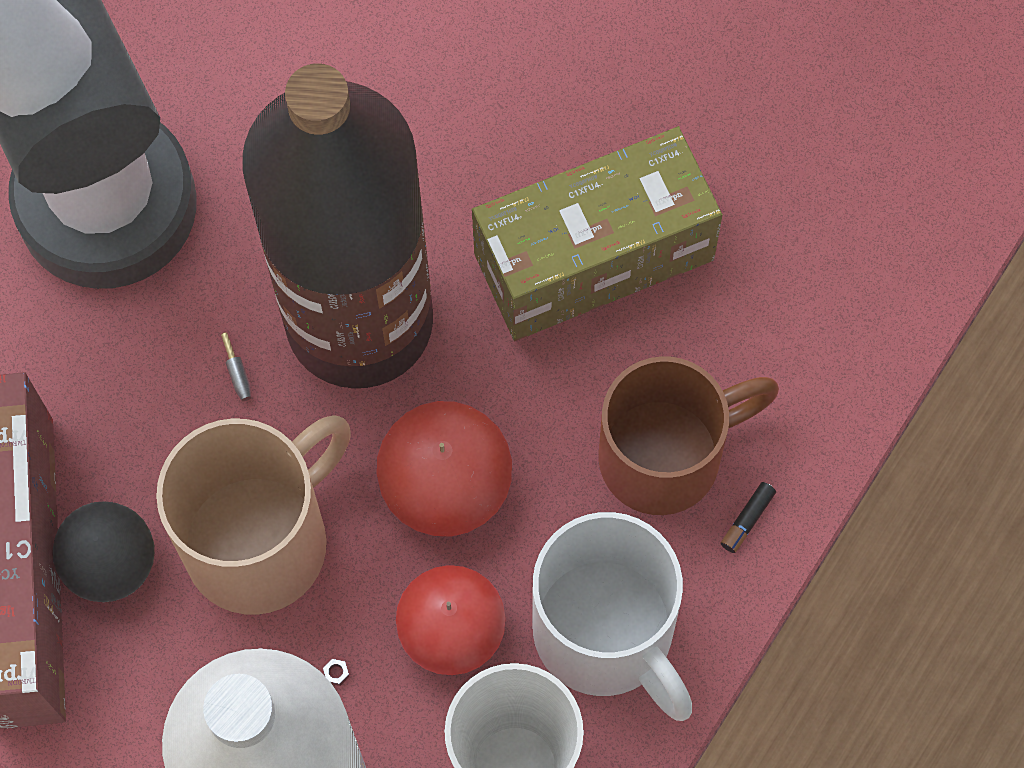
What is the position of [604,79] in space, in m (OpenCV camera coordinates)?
(0.057, -0.186, 1.541)

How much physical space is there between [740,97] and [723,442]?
25.7 centimetres

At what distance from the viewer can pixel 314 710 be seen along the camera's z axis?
3.791ft

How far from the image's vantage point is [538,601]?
133.5cm

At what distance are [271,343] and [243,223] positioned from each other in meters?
0.079

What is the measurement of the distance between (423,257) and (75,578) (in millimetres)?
263

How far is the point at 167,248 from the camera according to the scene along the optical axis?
148.3 centimetres

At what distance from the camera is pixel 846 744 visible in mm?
2127

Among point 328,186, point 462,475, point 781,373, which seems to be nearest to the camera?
point 328,186

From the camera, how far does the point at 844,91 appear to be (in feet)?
5.042

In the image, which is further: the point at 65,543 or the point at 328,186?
the point at 65,543

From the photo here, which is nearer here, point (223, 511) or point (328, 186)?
point (328, 186)

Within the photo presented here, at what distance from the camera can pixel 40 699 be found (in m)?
1.353

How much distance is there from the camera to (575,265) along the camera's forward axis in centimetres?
142.4

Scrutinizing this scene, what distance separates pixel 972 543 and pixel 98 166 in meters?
1.063

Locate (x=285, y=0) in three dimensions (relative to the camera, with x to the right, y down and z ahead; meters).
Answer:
(-0.140, -0.237, 1.560)

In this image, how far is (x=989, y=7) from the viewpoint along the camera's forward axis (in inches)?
61.20
